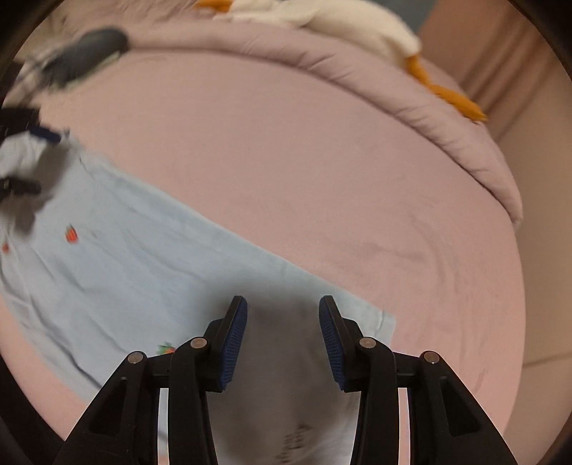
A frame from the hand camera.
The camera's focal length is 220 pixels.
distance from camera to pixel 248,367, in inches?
It's roughly 5.1 in from the lens.

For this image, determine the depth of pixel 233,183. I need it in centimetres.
Looks like 19.9 cm.

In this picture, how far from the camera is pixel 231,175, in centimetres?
Somewhere near 20.2 cm.

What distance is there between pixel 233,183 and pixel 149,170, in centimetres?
Around 9.5 cm, point to point.

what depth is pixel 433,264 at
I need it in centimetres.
About 19.9 cm.

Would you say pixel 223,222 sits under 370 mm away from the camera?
yep

